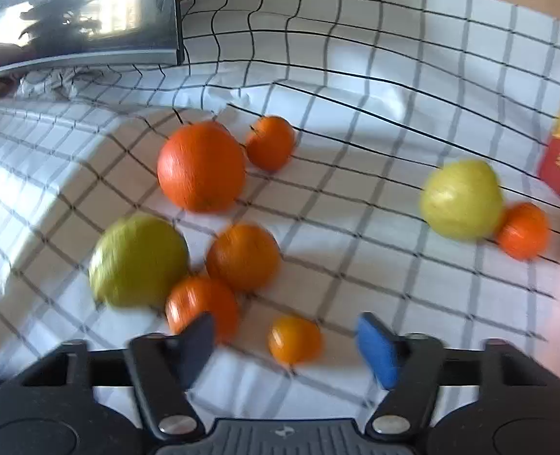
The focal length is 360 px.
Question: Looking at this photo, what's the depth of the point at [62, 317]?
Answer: From the viewpoint of this photo, the point at [62, 317] is 230 mm away.

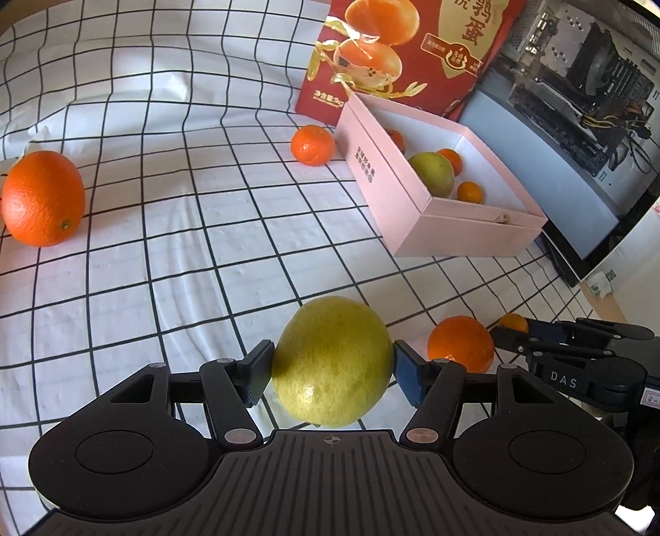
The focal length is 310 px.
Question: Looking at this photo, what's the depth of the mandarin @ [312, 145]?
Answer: From the viewpoint of this photo, the mandarin @ [312, 145] is 288 mm away.

